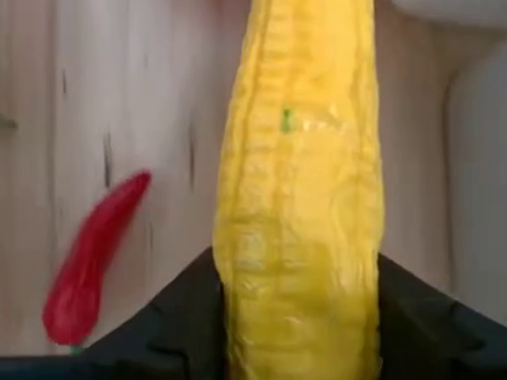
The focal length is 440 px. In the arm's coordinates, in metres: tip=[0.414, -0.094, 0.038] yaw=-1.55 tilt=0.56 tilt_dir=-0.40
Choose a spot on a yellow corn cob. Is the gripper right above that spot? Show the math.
Yellow corn cob: at (298, 177)
Where the gripper would land: (289, 266)
Error right in the image ~ -0.009 m, after correcting for the viewing angle (in raw pixels, the point is right of the landing spot)
Error up in the image ~ 0.017 m
Image right, in the arm's axes = (cos(yaw), sin(yaw)) = (cos(-1.55), sin(-1.55)) = (0.021, -1.000)
Image up, in the arm's axes = (-sin(yaw), cos(yaw)) = (1.000, 0.021)
Move = error right * image right + error up * image up = -0.009 * (0.021, -1.000) + 0.017 * (1.000, 0.021) = (0.017, 0.009) m
New position = tip + move = (0.414, -0.094) + (0.017, 0.009) = (0.431, -0.085) m
Length of the move = sqrt(0.017**2 + 0.009**2) = 0.019 m
Lined up (within 0.02 m)? 0.019 < 0.02, so yes
